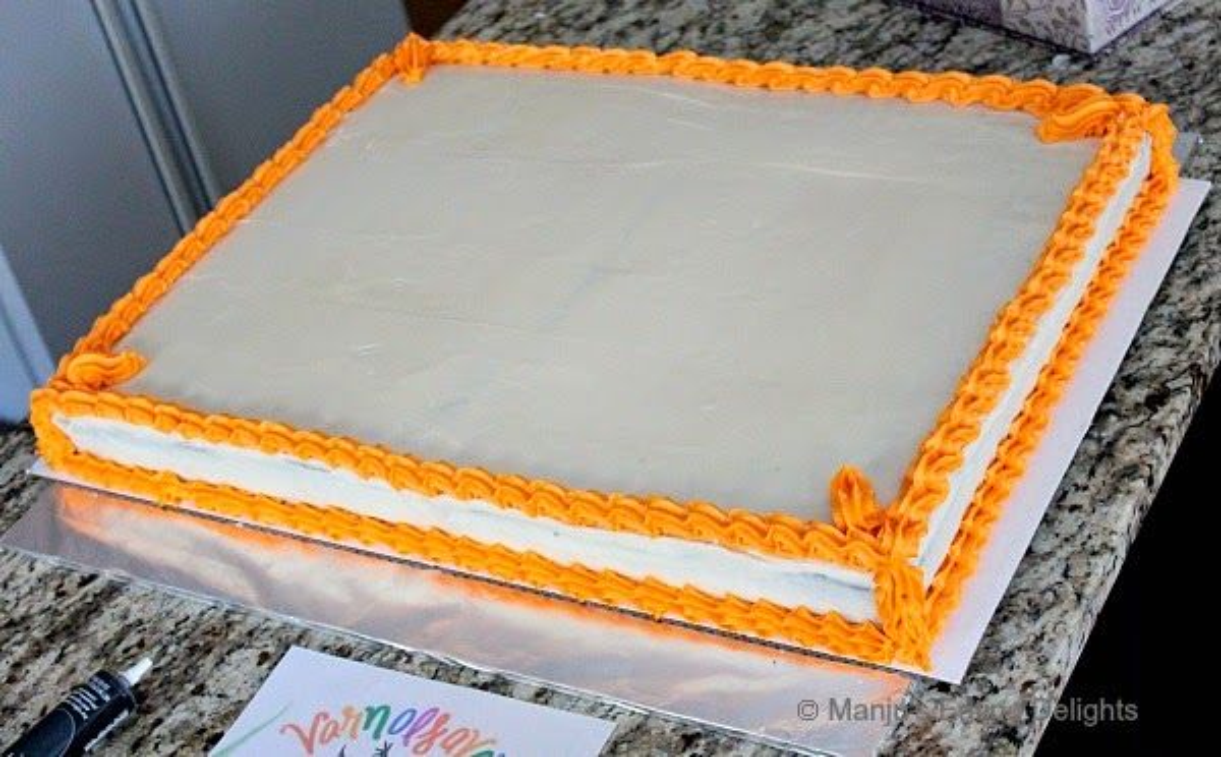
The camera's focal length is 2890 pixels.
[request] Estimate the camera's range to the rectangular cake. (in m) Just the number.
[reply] 1.30
